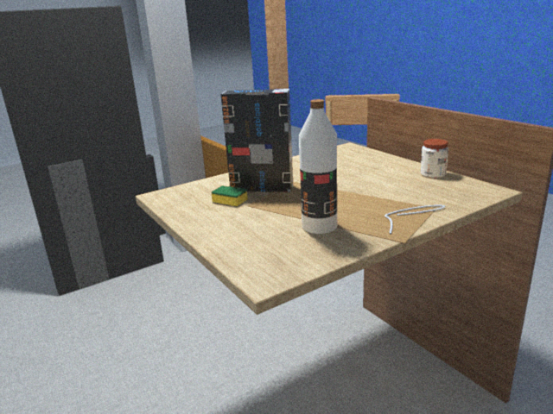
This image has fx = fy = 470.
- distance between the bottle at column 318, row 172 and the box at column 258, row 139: 0.3 metres
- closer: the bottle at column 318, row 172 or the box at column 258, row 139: the bottle
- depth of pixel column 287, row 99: 1.3 metres
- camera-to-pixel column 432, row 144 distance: 1.4 metres
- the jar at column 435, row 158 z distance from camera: 1.4 metres
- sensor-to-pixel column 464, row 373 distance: 1.8 metres
